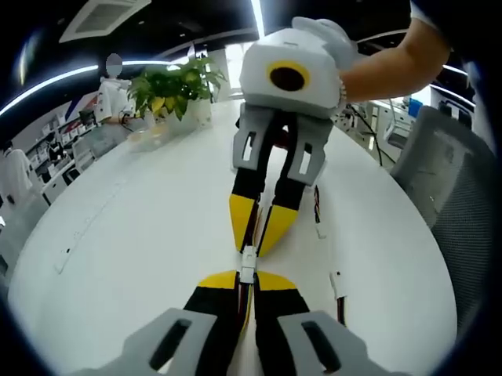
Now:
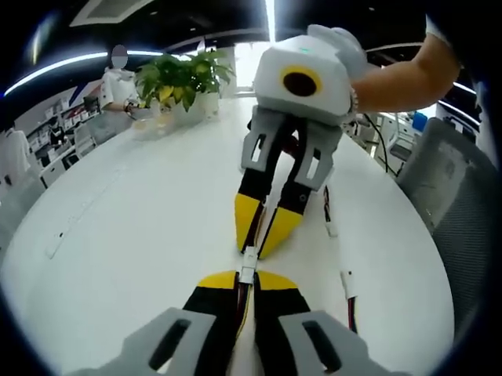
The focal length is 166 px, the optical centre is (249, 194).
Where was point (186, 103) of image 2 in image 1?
[178, 112]
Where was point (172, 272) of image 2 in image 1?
[172, 279]
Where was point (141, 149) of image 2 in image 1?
[139, 161]
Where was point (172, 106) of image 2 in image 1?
[165, 116]
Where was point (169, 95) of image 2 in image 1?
[161, 106]
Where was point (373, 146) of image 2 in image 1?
[371, 137]
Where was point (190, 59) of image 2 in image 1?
[179, 68]
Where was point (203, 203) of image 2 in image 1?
[198, 211]
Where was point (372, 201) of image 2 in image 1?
[366, 196]
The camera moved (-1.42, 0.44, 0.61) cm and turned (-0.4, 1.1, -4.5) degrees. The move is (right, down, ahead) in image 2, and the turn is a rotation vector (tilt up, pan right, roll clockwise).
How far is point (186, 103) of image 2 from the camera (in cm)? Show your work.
In image 1: (178, 112)
Lens distortion: too large to triangulate
Estimated depth ≈ 46.5 cm
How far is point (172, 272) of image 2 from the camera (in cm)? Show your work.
In image 1: (172, 279)
Lens distortion: too large to triangulate
Estimated depth ≈ 12.4 cm
